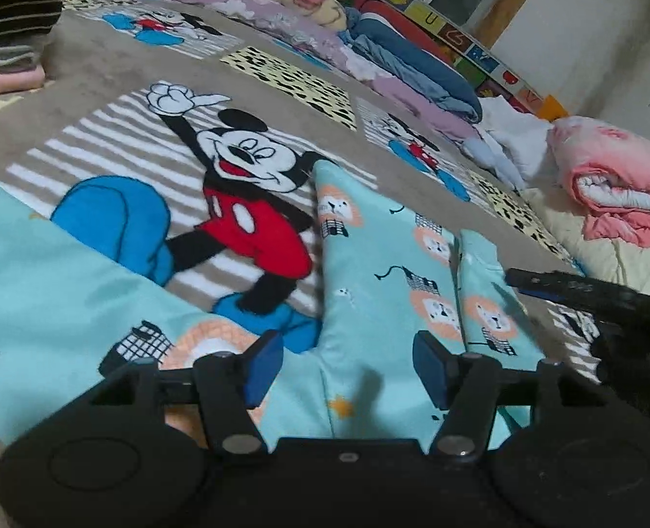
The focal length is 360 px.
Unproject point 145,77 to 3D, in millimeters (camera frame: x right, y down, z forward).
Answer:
(-218, -219, 352)

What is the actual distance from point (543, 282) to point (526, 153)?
1.112 m

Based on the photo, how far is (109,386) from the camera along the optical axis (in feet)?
0.247

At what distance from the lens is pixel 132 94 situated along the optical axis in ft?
1.009

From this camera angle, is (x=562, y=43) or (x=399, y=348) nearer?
(x=399, y=348)

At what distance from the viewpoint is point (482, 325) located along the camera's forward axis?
0.284 metres

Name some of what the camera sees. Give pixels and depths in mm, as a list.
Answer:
- Mickey Mouse blanket (230, 170): 291 mm
- rolled pink blanket (629, 184): 733 mm

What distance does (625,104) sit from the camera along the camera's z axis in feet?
4.182

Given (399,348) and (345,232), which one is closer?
(399,348)

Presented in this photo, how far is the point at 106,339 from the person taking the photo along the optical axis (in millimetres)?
132

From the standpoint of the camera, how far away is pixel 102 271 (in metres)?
0.152

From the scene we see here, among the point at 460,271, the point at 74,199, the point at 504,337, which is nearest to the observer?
the point at 74,199

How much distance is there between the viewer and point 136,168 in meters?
0.234

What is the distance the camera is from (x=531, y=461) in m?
0.048

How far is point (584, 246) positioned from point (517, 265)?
1.637ft

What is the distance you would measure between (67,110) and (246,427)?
317 mm

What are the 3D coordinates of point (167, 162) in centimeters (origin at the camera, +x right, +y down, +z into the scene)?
(-12.4, -7.8, 25.8)

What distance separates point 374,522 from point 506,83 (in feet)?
6.242
